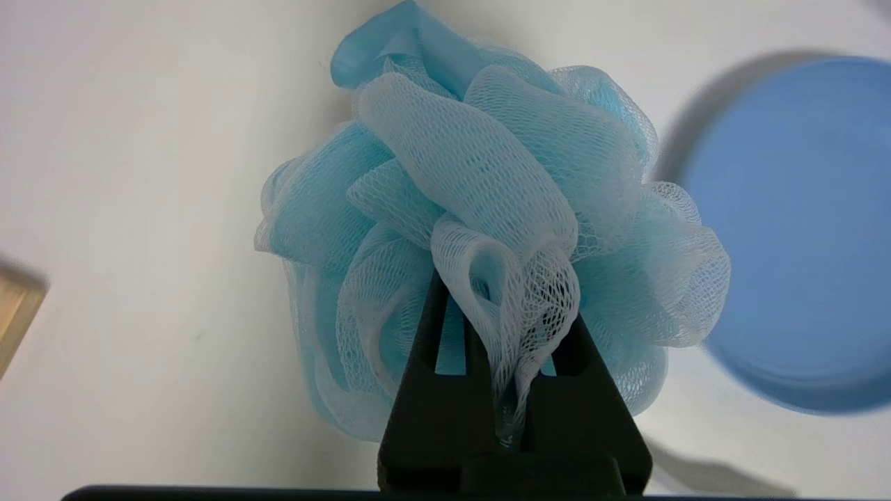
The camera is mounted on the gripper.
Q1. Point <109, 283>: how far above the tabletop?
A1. It's 0 millimetres up.

